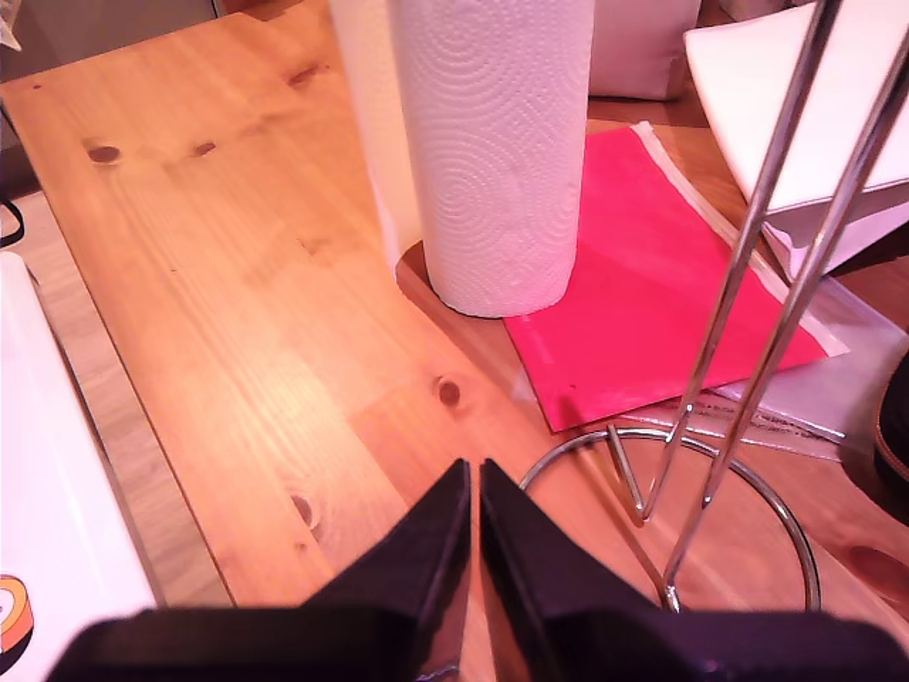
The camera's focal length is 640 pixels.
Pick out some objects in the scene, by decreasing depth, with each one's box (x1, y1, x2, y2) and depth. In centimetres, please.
white folded paper: [686, 0, 909, 278]; 44.5 cm
red plastic envelope: [506, 128, 827, 431]; 37.2 cm
white folded paper: [331, 0, 422, 270]; 30.9 cm
white paper towel roll: [332, 0, 594, 317]; 29.2 cm

